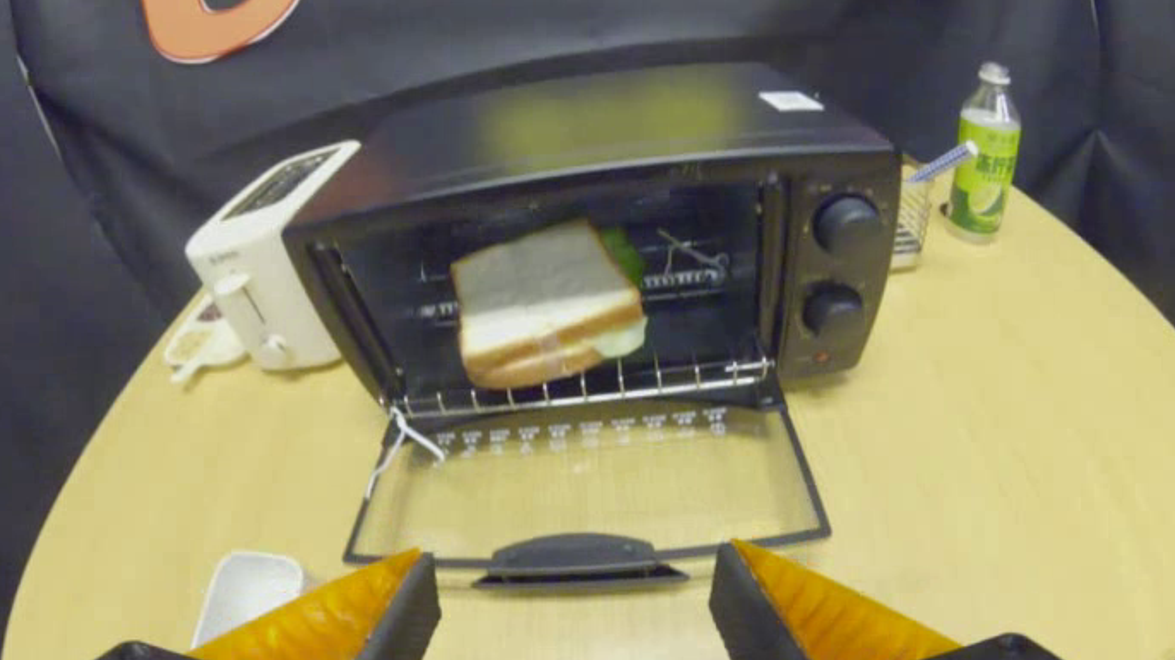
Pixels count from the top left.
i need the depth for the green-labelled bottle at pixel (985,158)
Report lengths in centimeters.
36.4 centimeters
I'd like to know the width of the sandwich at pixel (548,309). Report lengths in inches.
4.2 inches
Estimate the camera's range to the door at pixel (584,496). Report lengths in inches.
12.4 inches
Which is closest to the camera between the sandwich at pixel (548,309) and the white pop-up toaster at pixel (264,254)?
the sandwich
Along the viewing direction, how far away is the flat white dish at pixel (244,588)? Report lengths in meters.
0.266 meters
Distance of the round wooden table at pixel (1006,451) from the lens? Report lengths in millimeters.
267 millimeters
